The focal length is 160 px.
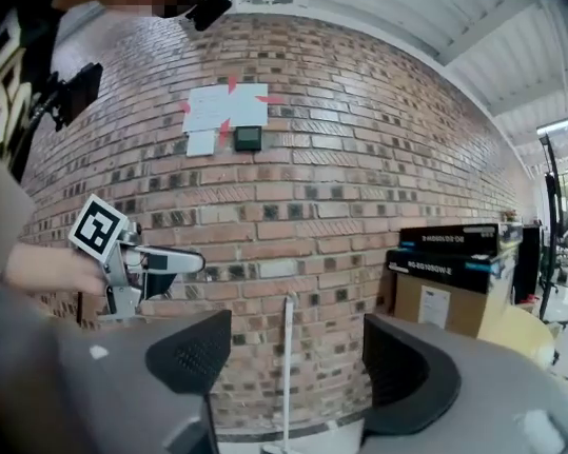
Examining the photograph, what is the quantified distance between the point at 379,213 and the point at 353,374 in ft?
2.299

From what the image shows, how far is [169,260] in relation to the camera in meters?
0.185

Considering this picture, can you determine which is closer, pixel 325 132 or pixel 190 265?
pixel 190 265

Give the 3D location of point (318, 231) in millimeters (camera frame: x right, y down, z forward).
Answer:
(111, 13, 501)

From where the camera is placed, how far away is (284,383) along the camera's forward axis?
1.331 ft

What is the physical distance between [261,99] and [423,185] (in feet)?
2.490

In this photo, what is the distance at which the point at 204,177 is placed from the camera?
46.7 cm

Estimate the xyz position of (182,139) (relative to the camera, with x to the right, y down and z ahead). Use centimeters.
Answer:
(-34.4, -29.9, 46.4)

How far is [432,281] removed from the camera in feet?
1.116

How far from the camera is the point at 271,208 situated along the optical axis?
487 mm

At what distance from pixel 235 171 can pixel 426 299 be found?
2.359 feet

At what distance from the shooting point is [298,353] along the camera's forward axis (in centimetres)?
47.7

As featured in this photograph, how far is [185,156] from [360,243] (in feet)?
2.164

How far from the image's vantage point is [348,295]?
19.90 inches

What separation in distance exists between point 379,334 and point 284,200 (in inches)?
17.99

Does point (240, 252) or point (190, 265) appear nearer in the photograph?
point (190, 265)

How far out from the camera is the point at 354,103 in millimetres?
542

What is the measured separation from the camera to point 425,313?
13.77 inches

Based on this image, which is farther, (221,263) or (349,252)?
(349,252)

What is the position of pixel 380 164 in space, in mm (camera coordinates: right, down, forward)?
(372, -247, 541)

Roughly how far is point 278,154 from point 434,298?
2.156 ft
